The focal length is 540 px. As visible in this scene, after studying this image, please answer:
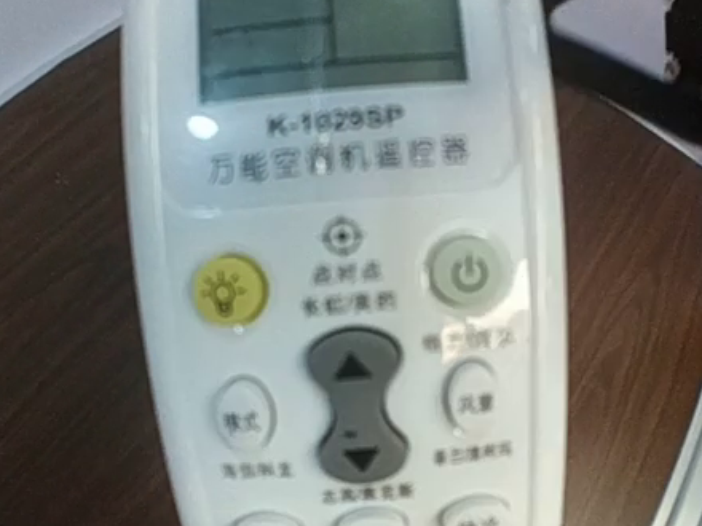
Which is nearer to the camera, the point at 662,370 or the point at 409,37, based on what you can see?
the point at 409,37

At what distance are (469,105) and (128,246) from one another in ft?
1.293

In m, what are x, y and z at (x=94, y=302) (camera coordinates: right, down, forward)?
(-0.192, 0.029, 0.372)

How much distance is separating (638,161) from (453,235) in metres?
0.547

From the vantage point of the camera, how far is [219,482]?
5.6 centimetres

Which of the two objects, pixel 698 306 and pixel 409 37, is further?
pixel 698 306

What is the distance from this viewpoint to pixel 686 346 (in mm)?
394

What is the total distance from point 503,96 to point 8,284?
0.432 metres

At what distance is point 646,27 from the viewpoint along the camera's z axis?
48.5 centimetres

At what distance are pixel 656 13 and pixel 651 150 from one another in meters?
0.152

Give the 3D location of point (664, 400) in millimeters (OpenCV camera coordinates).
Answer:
(248, 110, 367)

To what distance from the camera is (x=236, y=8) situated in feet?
0.168

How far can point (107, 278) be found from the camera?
0.383m

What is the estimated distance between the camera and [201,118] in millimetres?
53

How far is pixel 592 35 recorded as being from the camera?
53.6cm

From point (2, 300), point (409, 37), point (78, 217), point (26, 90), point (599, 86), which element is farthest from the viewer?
point (26, 90)

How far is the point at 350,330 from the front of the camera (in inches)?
2.13

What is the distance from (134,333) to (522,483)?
1.159 feet

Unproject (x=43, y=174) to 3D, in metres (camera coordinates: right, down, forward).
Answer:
(-0.277, -0.079, 0.428)

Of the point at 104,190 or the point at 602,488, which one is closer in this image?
the point at 602,488

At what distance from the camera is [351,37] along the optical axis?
0.051m

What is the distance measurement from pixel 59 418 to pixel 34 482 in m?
0.049

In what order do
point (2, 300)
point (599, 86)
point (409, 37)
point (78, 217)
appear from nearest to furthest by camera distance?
point (409, 37)
point (599, 86)
point (2, 300)
point (78, 217)
